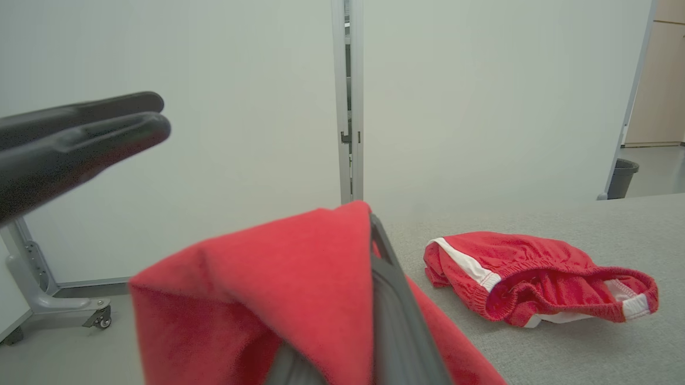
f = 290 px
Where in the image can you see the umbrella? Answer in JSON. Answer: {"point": null}
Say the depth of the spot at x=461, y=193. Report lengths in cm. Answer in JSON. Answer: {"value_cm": 98.4}
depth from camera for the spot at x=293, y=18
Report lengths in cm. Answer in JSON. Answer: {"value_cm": 76.3}
